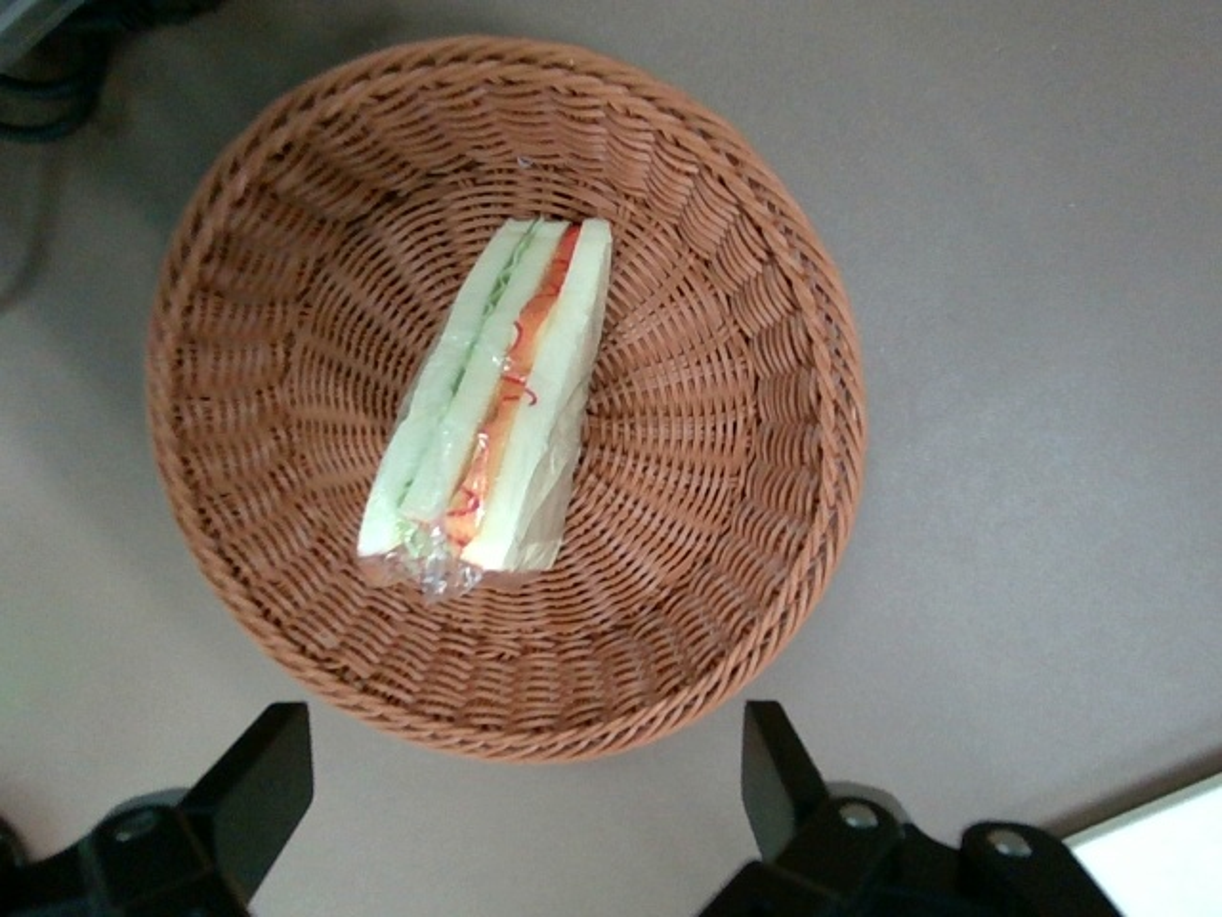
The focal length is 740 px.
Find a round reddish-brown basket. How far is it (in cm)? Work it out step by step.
Position in the image: (329, 239)
Opposite edges: (484, 755), (528, 40)
Apparent size = sqrt((528 - 484)**2 + (755 - 40)**2) = 716 px
Physical size ~ 29.0 cm
Depth = focal length * physical size / apparent size = 740 * 29.0 / 716 = 30.0 cm
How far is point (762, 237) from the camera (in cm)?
26.7
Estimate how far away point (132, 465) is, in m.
0.382
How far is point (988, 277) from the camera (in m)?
0.309
